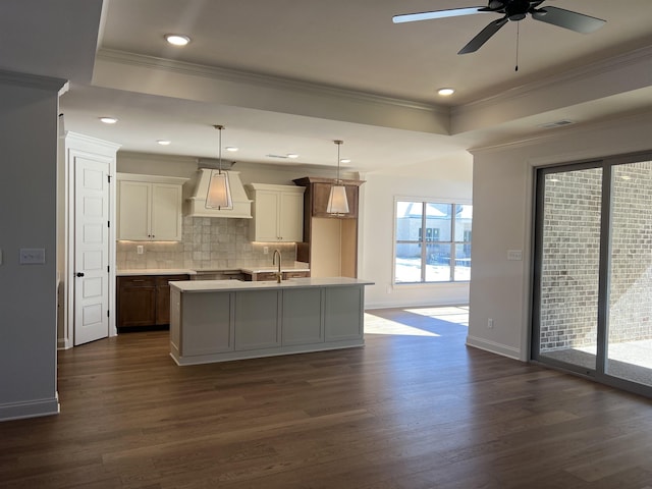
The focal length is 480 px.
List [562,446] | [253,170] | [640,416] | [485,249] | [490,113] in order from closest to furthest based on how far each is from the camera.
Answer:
[562,446]
[640,416]
[490,113]
[485,249]
[253,170]

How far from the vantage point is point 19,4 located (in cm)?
236

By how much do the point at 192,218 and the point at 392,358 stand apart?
3897mm

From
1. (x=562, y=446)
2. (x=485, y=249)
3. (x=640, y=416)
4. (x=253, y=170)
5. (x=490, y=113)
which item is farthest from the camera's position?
(x=253, y=170)

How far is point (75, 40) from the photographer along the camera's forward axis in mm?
2793

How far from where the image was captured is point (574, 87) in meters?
4.01

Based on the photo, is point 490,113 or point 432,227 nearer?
point 490,113

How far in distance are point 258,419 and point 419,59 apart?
3030 mm

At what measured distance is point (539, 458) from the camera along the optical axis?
119 inches

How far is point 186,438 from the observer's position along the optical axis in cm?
323

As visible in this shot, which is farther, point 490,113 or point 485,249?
point 485,249

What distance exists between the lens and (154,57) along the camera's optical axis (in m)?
3.84

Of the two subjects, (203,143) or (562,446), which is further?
(203,143)

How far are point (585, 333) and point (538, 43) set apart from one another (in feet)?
9.67

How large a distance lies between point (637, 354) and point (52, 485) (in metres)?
4.68

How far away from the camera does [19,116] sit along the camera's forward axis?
11.3ft

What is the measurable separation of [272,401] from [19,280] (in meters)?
2.10

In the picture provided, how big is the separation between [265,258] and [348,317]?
105 inches

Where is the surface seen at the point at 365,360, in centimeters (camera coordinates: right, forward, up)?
(43, 532, -128)

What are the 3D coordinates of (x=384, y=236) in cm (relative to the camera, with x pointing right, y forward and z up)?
(110, 908, 14)

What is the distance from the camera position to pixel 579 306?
16.3ft

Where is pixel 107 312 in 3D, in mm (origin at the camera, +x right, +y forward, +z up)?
(-2796, 6164, -867)

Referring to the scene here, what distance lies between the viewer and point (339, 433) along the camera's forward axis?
3359 mm
